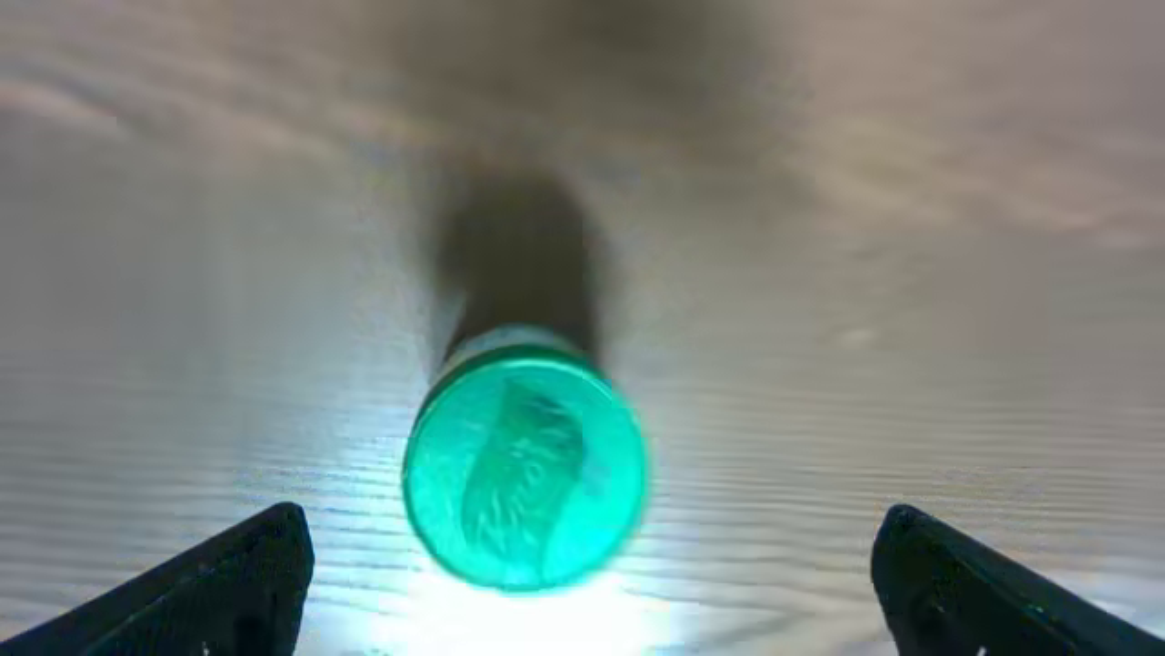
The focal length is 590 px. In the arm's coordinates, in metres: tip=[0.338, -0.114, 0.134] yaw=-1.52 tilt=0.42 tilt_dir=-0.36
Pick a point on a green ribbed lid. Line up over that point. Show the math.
Green ribbed lid: pixel (528, 458)
Going straight down, the gripper lands at: (542, 443)
Gap right in the image: about -0.003 m
Gap up in the image: about -0.004 m
Image right, in the arm's axes = (cos(yaw), sin(yaw)) = (cos(-1.52), sin(-1.52)) = (0.051, -0.999)
Image up, in the arm's axes = (-sin(yaw), cos(yaw)) = (0.999, 0.051)
Move = gap right * image right + gap up * image up = -0.003 * (0.051, -0.999) + (-0.004) * (0.999, 0.051) = (-0.004, 0.003) m
New position = tip + move = (0.338, -0.114) + (-0.004, 0.003) = (0.334, -0.111) m
Length of the move = sqrt((-0.004)^2 + 0.003^2) = 0.005 m
Lined up before the move (within 0.02 m)? 0.005 < 0.02, so yes
